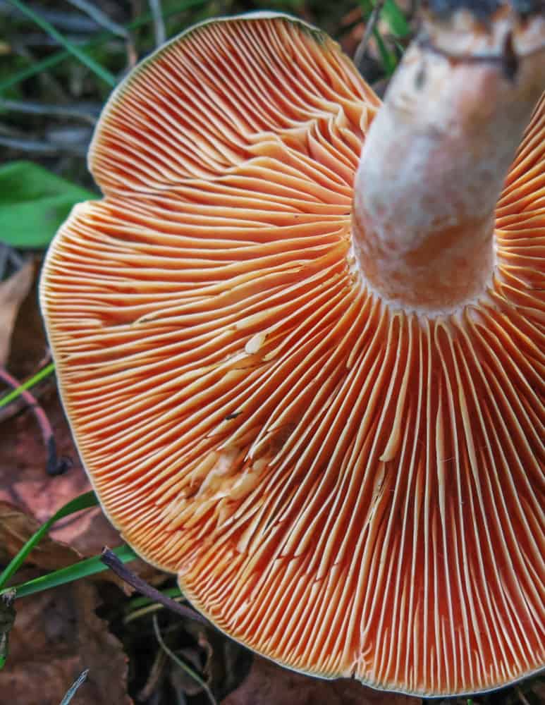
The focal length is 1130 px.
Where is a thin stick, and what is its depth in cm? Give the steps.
Pixel: (148, 589)
Opposite edges: (100, 555), (210, 625)
Span in the image = sqrt((210 - 100)**2 + (625 - 555)**2) = 130 px
Actual span ~ 2.3 cm
Depth = focal length * actual span / span in the image = 1130 * 2.3 / 130 = 20.0 cm
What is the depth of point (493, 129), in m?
0.152
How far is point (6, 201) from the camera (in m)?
0.244
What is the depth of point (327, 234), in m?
0.185
